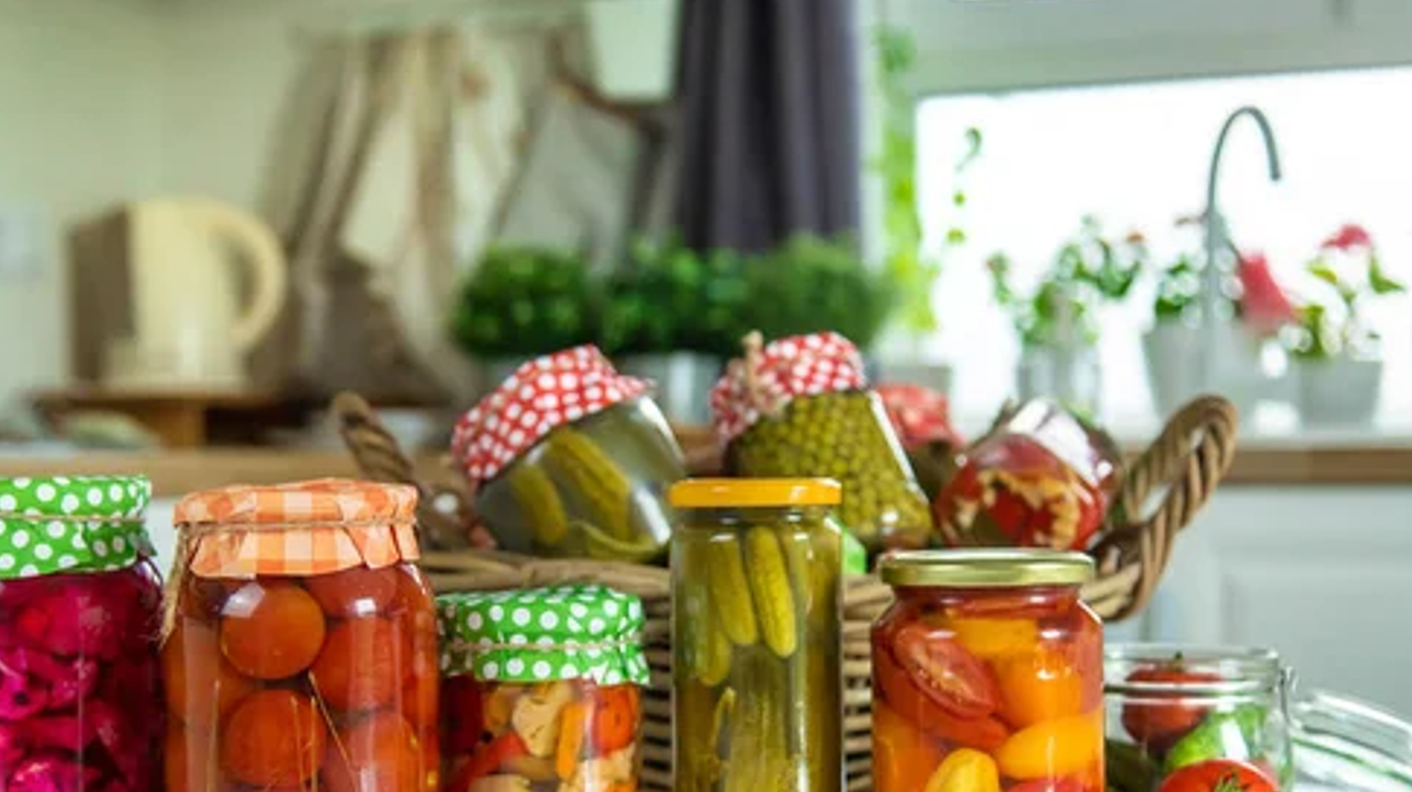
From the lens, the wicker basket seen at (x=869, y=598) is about 1.4 meters away.
